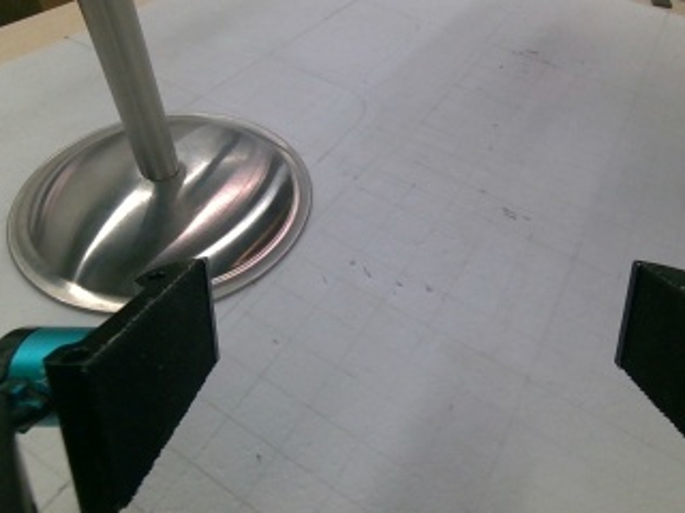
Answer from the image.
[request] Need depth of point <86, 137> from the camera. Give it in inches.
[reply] 10.8 in
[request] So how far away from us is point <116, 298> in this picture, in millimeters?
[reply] 208 mm
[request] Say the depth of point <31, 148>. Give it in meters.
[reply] 0.274 m
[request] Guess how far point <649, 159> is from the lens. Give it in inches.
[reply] 11.5 in
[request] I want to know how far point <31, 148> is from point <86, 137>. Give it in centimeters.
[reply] 3.1 cm
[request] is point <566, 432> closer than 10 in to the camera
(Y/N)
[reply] Y
